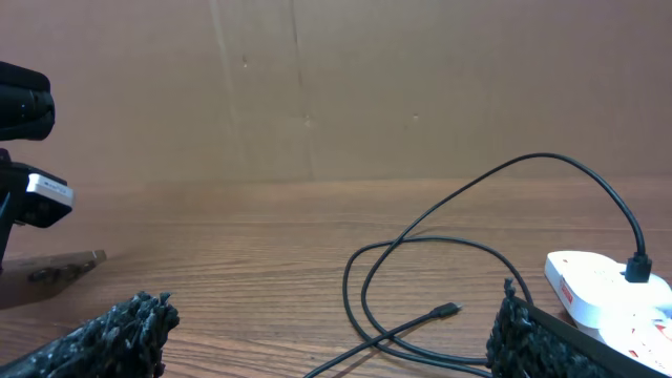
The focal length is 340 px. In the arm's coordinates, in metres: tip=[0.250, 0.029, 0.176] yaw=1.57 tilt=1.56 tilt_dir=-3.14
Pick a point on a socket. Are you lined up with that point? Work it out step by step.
Socket: at (604, 289)
Where the gripper would land, going straight down: below the picture
Offset right in the picture ≈ 0.202 m
Offset up in the picture ≈ 0.138 m
Picture right, in the arm's axes = (cos(yaw), sin(yaw)) = (cos(1.57), sin(1.57)) = (0.001, 1.000)
Picture up, in the arm's axes = (-sin(yaw), cos(yaw)) = (-1.000, 0.001)
Move = offset right × picture right + offset up × picture up = 0.202 × (0.001, 1.000) + 0.138 × (-1.000, 0.001) = (-0.138, 0.202) m
Goal = tip + move = (0.250, 0.029) + (-0.138, 0.202) = (0.112, 0.231) m
Distance to move = √((-0.138)² + 0.202²) = 0.245 m
Lined up (within 0.02 m)? 0.245 ≥ 0.02, so no
